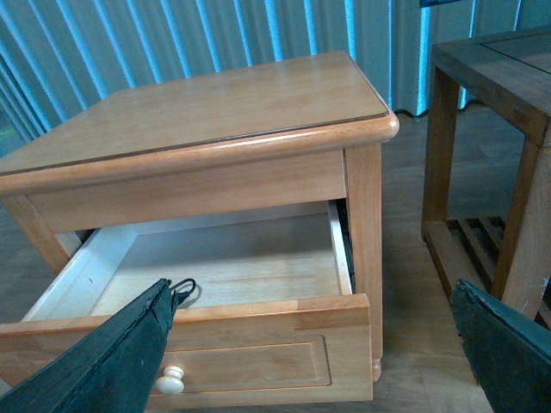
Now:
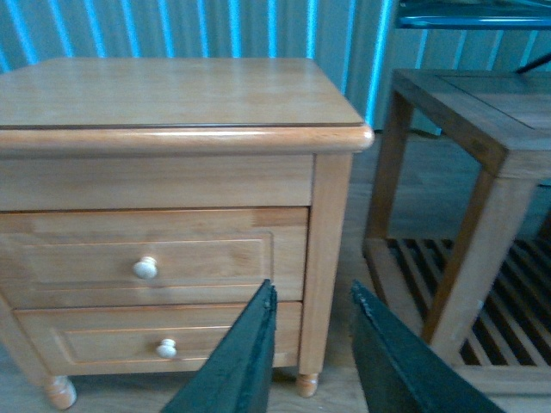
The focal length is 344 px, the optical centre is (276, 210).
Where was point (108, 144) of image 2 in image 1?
[161, 164]
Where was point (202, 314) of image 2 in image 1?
hidden
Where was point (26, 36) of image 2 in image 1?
[95, 73]
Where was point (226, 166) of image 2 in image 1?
[264, 170]
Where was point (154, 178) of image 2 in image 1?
[203, 188]
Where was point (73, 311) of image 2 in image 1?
hidden
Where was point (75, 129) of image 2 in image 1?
[134, 155]
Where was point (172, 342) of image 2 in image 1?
hidden
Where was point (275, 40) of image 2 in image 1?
[314, 34]
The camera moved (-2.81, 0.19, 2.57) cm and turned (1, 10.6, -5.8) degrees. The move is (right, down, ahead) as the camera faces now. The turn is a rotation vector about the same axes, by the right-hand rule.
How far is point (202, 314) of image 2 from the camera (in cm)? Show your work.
In image 1: hidden, so can't triangulate
Depth by eye: about 45.2 cm
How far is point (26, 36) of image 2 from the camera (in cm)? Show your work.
In image 1: (95, 73)
Lens distortion: small
Without the rotation = (95, 73) rotated by (-1, -10.6, 5.8) degrees = (23, 41)
Parallax in y = 41 - 36 = 5 px, too small to triangulate
Depth by eye: about 134.7 cm
